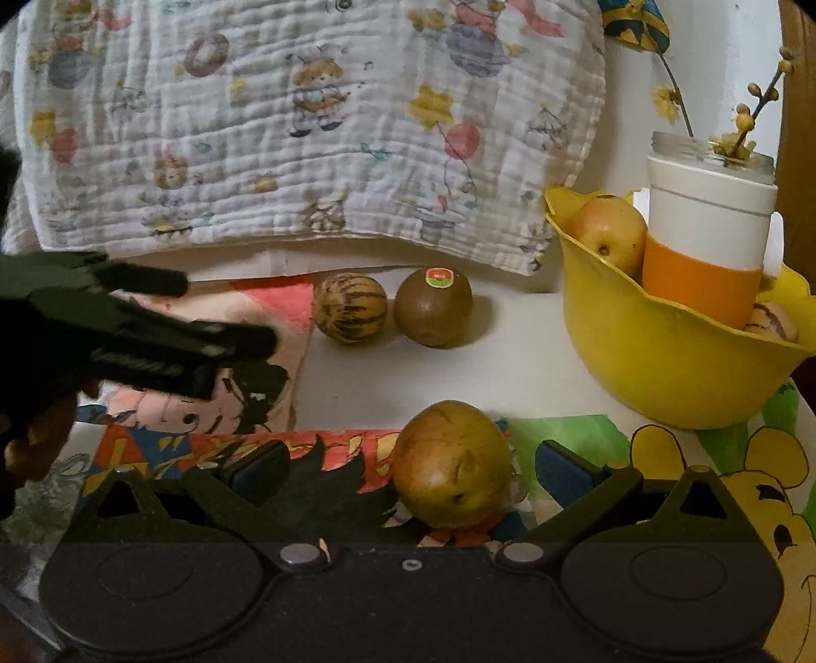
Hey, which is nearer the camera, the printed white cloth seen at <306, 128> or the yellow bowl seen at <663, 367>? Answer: The yellow bowl.
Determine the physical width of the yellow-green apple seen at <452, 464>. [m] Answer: My estimate is 0.048 metres.
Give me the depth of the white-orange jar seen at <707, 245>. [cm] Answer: The white-orange jar seen at <707, 245> sits about 14.4 centimetres away.
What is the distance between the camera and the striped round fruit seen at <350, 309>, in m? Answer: About 0.245 metres.
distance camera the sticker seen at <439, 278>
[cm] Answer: Roughly 25.1 centimetres from the viewpoint.
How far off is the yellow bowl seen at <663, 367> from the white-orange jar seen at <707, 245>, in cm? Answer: I get 6.8 centimetres.
